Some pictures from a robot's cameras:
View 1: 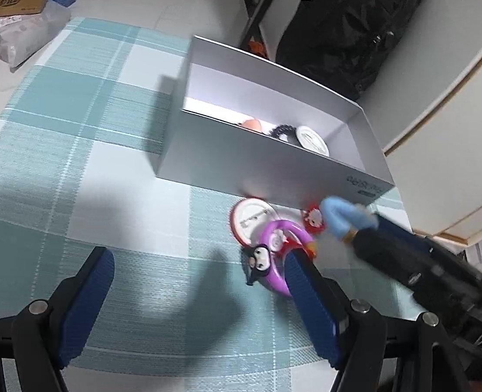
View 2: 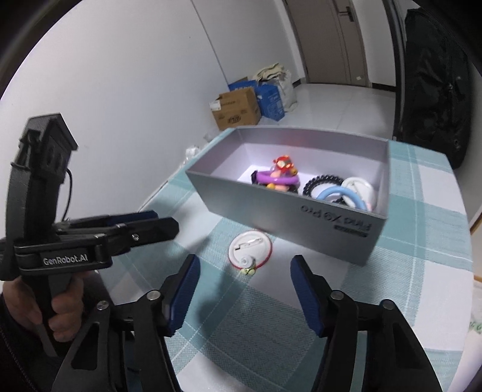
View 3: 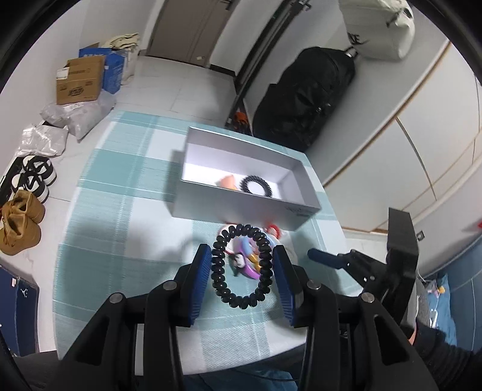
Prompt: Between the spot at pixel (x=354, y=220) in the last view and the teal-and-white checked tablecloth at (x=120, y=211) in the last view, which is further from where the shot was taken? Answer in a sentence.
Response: The spot at pixel (x=354, y=220) in the last view is deeper.

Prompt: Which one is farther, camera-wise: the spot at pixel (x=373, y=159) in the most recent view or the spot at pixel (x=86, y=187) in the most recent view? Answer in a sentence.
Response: The spot at pixel (x=373, y=159) in the most recent view is deeper.

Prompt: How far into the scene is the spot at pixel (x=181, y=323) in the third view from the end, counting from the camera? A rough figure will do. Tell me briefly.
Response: Close to 137 millimetres.

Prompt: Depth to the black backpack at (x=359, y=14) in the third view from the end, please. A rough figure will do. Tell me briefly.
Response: Roughly 393 millimetres from the viewpoint.

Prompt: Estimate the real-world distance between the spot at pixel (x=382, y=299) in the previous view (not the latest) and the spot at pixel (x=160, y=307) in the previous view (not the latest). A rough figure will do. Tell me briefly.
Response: Best guess: 147 millimetres.

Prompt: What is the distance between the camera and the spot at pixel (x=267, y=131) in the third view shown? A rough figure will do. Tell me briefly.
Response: About 599 millimetres from the camera.

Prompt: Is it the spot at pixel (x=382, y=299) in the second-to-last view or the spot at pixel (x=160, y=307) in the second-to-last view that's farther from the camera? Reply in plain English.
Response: The spot at pixel (x=382, y=299) in the second-to-last view, by depth.

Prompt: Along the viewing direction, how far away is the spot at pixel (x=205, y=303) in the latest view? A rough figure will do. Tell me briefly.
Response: About 165 millimetres.

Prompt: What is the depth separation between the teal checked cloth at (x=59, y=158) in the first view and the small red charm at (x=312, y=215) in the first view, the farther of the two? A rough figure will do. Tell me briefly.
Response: 65 millimetres behind.

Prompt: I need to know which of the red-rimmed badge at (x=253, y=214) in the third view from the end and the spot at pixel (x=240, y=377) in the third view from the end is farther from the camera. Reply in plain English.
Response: Looks like the red-rimmed badge at (x=253, y=214) in the third view from the end.

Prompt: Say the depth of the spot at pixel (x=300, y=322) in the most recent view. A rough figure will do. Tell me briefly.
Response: 64 millimetres, roughly.

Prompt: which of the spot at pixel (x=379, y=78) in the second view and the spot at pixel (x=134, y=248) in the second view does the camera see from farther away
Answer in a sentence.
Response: The spot at pixel (x=379, y=78) in the second view is deeper.

